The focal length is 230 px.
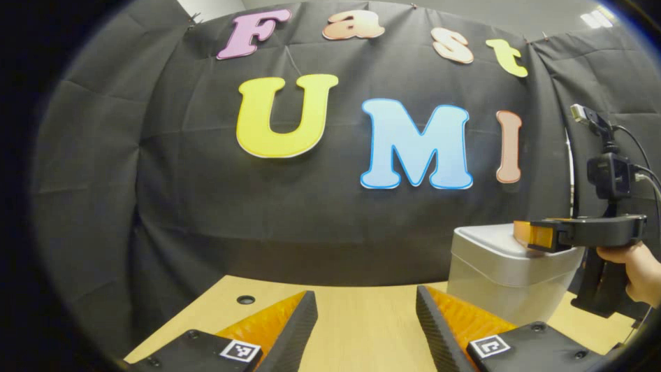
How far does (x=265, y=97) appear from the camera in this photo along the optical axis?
630mm

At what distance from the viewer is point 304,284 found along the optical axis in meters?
0.661

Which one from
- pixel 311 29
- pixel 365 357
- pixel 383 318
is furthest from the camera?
pixel 311 29

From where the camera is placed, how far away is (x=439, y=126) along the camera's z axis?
1.960 ft

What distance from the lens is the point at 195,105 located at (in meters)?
0.647

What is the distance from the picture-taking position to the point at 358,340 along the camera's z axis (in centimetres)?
37.2

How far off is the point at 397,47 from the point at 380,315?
0.922 metres

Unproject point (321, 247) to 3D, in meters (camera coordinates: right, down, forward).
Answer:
(-0.032, 0.207, 0.648)

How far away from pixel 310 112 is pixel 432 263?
26.15 inches

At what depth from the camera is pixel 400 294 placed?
577 millimetres

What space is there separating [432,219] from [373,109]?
419mm

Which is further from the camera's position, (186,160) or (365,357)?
(186,160)

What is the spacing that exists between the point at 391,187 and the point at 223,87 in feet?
2.227

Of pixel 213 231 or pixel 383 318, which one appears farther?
pixel 213 231

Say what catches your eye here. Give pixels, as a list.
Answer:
- light wooden counter (349,363)

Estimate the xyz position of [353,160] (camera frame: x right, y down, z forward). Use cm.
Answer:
(6.4, -8.3, 63.1)

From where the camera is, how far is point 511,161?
1.824 ft

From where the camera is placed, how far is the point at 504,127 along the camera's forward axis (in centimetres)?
55.1
